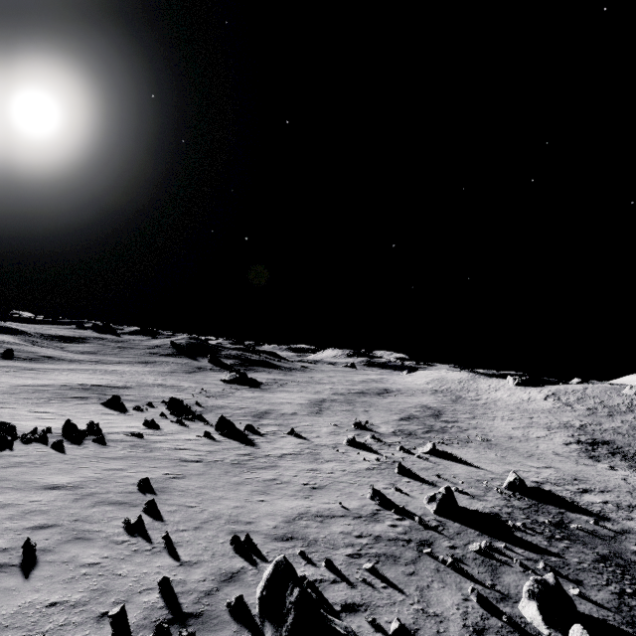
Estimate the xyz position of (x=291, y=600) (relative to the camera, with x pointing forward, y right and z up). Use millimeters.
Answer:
(6105, -506, -5428)

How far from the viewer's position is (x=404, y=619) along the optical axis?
780 cm

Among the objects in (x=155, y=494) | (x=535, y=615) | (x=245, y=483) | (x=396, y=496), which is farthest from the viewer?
(x=396, y=496)

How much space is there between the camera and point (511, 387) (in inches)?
3046

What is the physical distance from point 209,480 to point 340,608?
28.9 ft

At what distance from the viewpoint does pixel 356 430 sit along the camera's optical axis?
32812mm

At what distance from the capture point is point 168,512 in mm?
10711

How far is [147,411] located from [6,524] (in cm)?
2433

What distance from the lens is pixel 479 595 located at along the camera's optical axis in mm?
9047

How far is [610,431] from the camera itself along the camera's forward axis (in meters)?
43.5

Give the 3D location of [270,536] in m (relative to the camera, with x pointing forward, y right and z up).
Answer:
(10.48, -1.56, -7.19)

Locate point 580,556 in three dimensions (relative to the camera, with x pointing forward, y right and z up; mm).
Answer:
(13195, 10907, -9876)

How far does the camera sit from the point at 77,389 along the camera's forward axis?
127ft

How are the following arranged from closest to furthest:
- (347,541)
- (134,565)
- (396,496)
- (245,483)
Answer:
(134,565), (347,541), (245,483), (396,496)

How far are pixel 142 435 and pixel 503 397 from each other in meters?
70.8

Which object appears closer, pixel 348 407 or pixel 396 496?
pixel 396 496

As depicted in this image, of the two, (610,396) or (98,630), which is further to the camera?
(610,396)

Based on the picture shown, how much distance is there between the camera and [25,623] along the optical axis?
18.1 feet

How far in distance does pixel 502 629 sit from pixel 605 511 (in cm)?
1617

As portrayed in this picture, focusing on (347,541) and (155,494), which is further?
(155,494)

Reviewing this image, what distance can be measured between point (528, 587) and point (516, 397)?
68835 mm

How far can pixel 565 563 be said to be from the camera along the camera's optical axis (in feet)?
40.5

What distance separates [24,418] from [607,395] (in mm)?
88006
